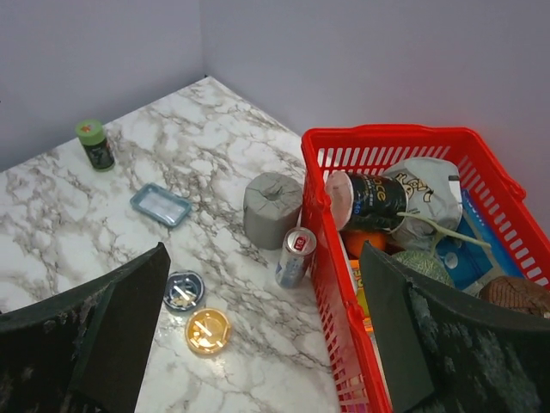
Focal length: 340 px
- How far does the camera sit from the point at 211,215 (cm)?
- 70.9 cm
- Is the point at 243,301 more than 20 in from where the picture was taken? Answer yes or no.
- yes
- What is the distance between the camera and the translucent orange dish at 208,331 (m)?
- 0.562 m
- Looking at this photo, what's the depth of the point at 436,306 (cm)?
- 8.0 cm
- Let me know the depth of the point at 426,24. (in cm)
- 54.7 cm
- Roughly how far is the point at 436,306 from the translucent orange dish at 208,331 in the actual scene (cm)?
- 53.8 cm
